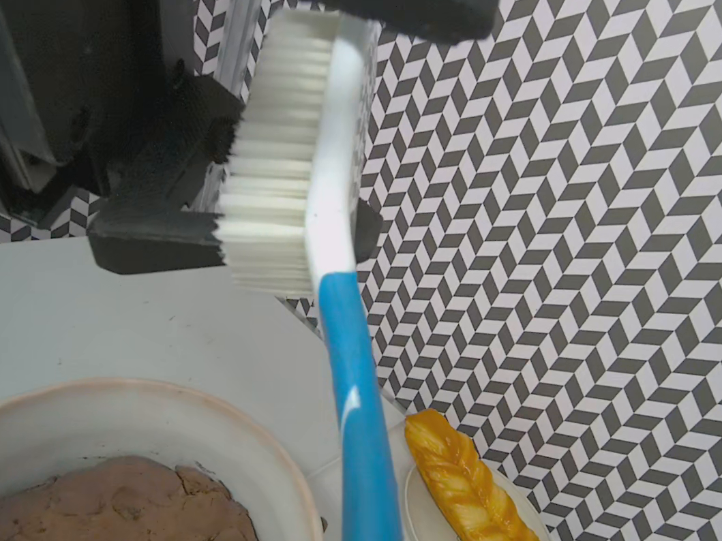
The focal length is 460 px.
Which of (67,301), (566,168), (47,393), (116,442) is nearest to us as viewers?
(47,393)

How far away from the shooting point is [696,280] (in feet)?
1.469

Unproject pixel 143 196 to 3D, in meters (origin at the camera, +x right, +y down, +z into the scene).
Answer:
(-0.055, -0.017, 0.116)

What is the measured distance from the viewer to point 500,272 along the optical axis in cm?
54.3

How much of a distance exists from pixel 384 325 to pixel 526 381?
0.193m

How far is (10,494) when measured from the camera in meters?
0.244

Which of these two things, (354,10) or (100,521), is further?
(100,521)

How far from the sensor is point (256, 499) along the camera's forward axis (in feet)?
0.964

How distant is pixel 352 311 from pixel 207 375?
0.505 m

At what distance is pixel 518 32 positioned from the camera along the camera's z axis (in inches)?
19.09

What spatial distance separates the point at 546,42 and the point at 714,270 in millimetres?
253

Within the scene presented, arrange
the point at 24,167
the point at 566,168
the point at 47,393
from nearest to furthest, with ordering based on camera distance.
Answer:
the point at 24,167, the point at 47,393, the point at 566,168

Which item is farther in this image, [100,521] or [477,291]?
[477,291]

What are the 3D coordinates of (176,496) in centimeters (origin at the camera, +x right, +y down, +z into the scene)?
(-12.2, 14.0, 28.4)

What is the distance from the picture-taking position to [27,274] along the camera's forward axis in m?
0.546

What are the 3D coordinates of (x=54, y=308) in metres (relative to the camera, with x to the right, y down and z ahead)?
(-0.361, 0.044, 0.518)

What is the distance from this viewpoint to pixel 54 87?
0.092 meters

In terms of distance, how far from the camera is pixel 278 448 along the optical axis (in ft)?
0.944

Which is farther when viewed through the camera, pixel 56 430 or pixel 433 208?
pixel 433 208

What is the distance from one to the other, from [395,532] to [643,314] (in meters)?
0.493

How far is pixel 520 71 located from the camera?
49.1cm

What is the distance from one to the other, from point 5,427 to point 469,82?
19.56 inches

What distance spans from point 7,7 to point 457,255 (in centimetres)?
51.9
